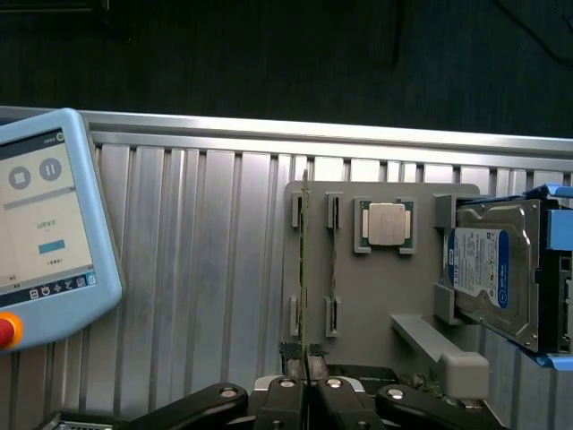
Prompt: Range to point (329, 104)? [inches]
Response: Approximately 48.0 in.

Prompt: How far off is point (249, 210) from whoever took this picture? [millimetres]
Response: Approximately 387 mm.

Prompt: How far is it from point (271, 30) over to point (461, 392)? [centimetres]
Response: Approximately 127.9 cm.

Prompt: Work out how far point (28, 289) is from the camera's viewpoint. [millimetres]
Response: Approximately 357 mm.

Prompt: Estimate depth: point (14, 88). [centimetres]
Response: Approximately 122.8 cm.

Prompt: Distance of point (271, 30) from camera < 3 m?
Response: Yes.

